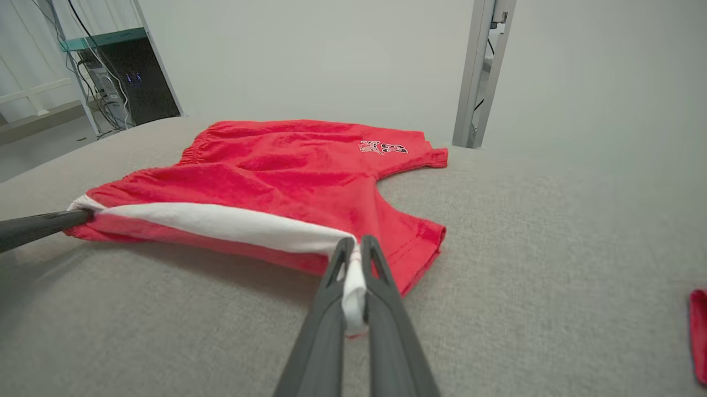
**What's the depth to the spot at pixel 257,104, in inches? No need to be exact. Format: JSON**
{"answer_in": 33}

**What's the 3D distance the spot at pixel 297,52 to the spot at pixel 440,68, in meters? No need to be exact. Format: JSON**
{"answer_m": 0.35}

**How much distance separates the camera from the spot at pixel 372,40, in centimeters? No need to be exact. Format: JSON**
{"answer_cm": 58}

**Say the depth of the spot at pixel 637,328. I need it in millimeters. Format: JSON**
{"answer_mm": 144}

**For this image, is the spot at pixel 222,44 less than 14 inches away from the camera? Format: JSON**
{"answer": false}

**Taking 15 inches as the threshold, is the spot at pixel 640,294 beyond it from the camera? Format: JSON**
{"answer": false}

